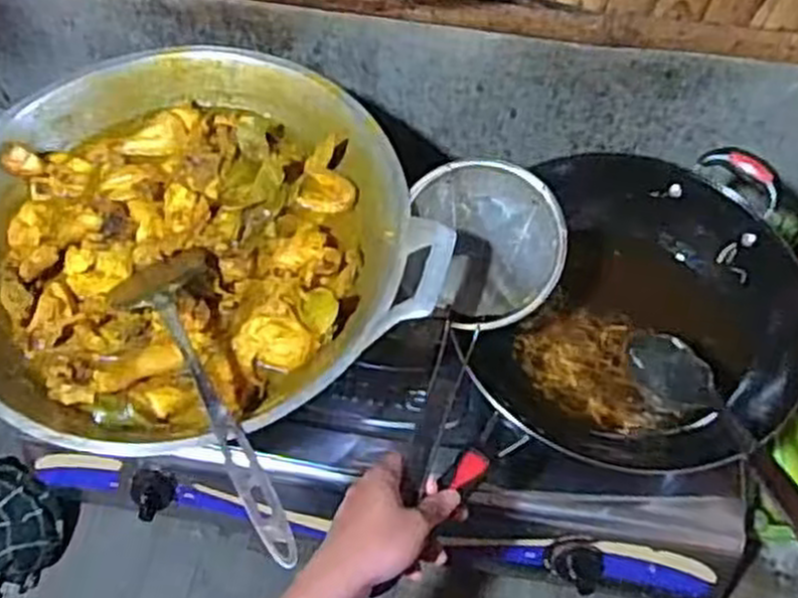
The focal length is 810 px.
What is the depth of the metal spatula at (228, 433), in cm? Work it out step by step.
Edge pixels: (118, 285), (296, 565)
Actual size: about 26.9 cm
Size in the image = sqrt((296 - 118)^2 + (565 - 285)^2) = 332 px
Depth = focal length * actual size / size in the image = 810 * 26.9 / 332 = 65.6 cm
